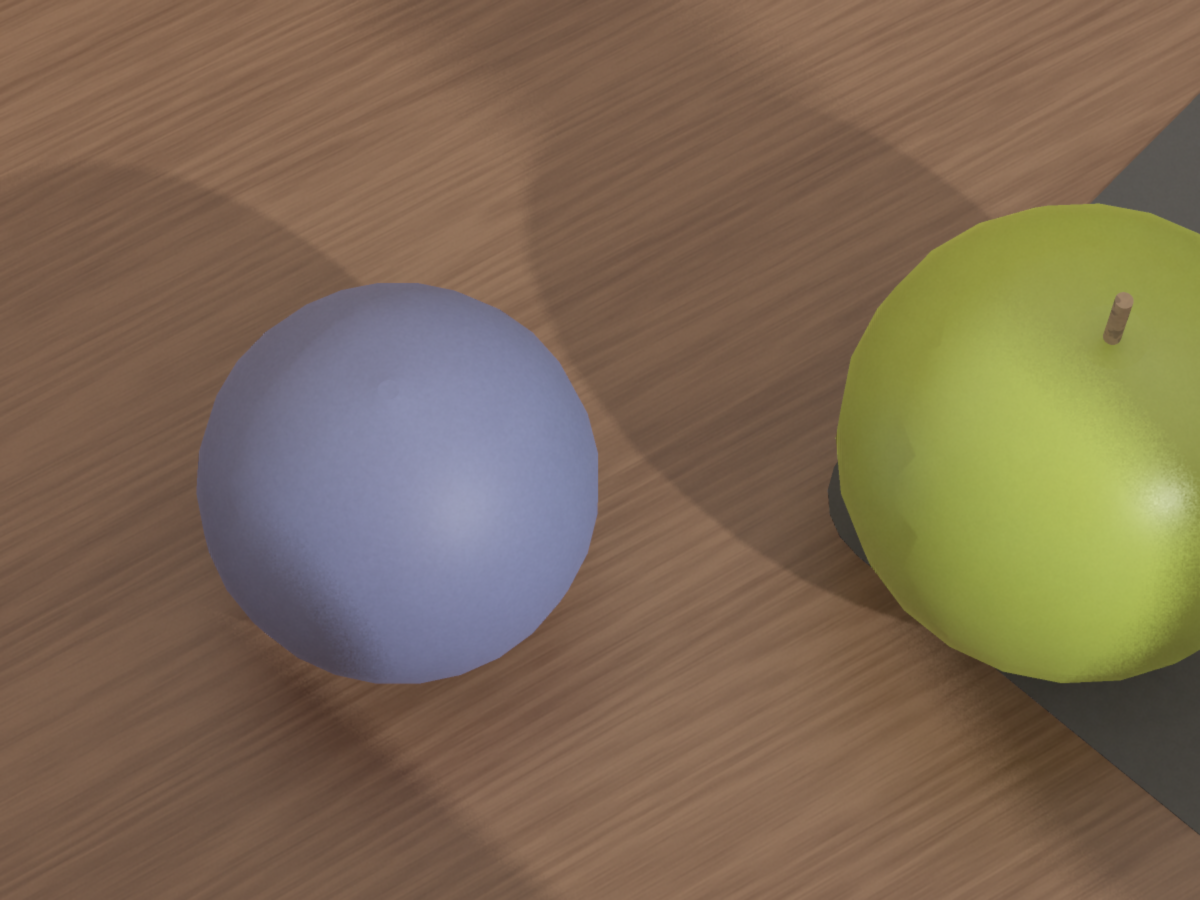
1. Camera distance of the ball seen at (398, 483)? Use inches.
16.2
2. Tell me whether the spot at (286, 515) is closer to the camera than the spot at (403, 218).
yes
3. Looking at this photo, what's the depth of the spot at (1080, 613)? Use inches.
16.4
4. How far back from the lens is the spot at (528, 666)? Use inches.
18.1
